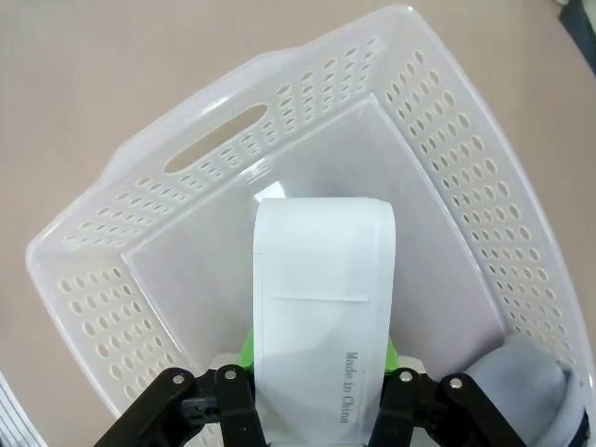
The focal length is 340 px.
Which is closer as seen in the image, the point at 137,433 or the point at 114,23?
the point at 137,433

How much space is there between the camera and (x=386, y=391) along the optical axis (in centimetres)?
9.3

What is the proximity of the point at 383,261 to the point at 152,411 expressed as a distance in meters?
0.081

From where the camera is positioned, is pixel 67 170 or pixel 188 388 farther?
pixel 67 170

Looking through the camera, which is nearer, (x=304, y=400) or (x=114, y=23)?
(x=304, y=400)

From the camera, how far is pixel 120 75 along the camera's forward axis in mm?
221

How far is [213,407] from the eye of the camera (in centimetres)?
9.5

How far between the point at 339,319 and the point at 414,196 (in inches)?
4.42

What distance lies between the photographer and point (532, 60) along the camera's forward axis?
0.181 m

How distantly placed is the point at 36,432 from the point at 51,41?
389 millimetres

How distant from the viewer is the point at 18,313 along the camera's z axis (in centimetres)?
22.8

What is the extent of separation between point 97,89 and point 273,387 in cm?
24.8

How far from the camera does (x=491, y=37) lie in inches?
7.30

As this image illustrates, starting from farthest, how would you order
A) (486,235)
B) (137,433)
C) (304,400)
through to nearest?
(486,235) → (304,400) → (137,433)

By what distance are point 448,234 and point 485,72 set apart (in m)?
0.110

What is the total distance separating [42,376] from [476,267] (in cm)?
34.9

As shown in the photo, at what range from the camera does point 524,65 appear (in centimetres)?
18.2

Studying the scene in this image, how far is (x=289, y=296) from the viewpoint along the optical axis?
10.3 centimetres

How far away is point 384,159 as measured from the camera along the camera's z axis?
192mm

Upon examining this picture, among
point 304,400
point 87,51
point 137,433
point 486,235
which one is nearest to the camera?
point 137,433

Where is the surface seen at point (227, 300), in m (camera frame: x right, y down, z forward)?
(-0.042, 0.045, 0.199)

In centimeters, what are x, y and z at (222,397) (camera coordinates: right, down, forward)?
(-2.2, 5.0, 8.9)

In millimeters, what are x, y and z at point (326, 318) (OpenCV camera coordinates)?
(9, 29, 101)
